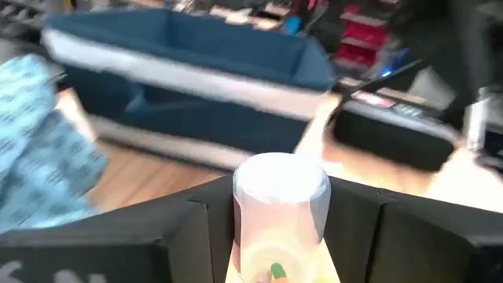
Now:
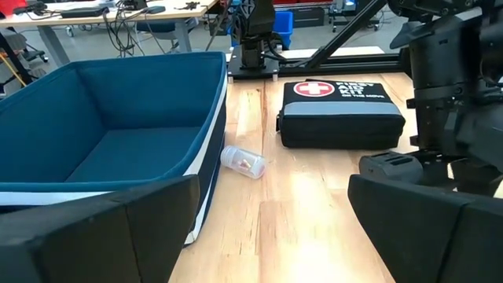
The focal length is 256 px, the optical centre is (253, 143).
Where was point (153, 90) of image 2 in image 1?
[227, 54]
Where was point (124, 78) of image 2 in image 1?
[207, 35]
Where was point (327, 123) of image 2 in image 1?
[382, 127]
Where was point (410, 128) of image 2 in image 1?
[451, 165]
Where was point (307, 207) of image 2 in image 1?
hidden
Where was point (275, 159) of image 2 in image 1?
[322, 146]
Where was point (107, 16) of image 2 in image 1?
[174, 8]
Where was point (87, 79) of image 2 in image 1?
[174, 26]
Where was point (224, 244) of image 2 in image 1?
hidden
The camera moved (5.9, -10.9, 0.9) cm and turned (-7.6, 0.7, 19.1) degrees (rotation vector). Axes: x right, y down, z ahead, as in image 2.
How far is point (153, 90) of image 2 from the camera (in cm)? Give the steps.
Match in image 1: (227, 54)
Lens distortion: small
Without the rotation = (227, 54) rotated by (7.6, -0.7, -19.1) degrees = (187, 29)
Shift in y = 29 - 90 = -61 px
Pixels from centre = 29 - 143 = -114 px
Depth = (focal length * move down - pixels from centre * move ahead) / shift = (256 * (-10.9) - (-114) * 0.9) / (-61) = (-2790.4 - (-102.6)) / (-61) = -2687.8 / (-61) = 44.1 cm
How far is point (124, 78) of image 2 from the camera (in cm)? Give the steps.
Match in image 1: (207, 35)
Lens distortion: small
Without the rotation = (207, 35) rotated by (7.6, -0.7, -19.1) degrees = (160, 16)
Shift in y = 16 - 78 = -62 px
Pixels from centre = 16 - 143 = -127 px
Depth = (focal length * move down - pixels from centre * move ahead) / shift = (256 * (-10.9) - (-127) * 0.9) / (-62) = (-2790.4 - (-114.3)) / (-62) = -2676.1 / (-62) = 43.2 cm
